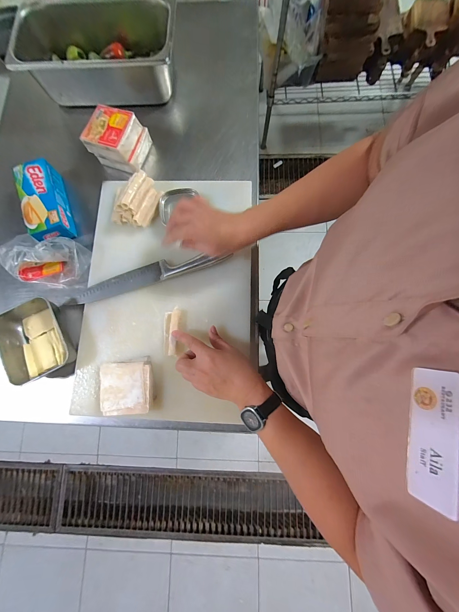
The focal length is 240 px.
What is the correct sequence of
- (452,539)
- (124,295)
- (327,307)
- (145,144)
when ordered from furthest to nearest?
1. (145,144)
2. (124,295)
3. (327,307)
4. (452,539)

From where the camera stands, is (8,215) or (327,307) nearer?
(327,307)

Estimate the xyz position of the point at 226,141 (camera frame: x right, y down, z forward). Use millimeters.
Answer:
(-8, -361, 537)

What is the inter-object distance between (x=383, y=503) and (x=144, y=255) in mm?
496

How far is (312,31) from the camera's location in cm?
117.1

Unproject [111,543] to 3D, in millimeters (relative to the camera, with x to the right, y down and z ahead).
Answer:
(-597, 1193, 1152)

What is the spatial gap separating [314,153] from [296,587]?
2.405m

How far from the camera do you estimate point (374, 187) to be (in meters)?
0.188

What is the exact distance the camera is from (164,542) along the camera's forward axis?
1159 mm

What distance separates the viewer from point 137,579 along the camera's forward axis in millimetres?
1120

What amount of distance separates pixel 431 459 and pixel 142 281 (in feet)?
1.417

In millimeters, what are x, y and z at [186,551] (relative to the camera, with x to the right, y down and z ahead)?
(-217, 1209, 1139)

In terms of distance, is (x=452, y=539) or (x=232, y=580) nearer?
(x=452, y=539)

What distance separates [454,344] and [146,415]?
405mm

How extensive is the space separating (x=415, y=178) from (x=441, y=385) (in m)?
0.131

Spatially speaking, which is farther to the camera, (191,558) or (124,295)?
(191,558)

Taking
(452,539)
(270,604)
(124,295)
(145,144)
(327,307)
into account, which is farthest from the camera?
(270,604)

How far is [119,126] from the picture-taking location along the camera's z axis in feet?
1.533

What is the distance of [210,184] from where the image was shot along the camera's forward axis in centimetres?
49.1

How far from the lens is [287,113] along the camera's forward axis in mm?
1703

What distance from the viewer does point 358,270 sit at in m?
0.200

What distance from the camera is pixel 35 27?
0.512 m

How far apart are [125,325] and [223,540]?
132.3 centimetres
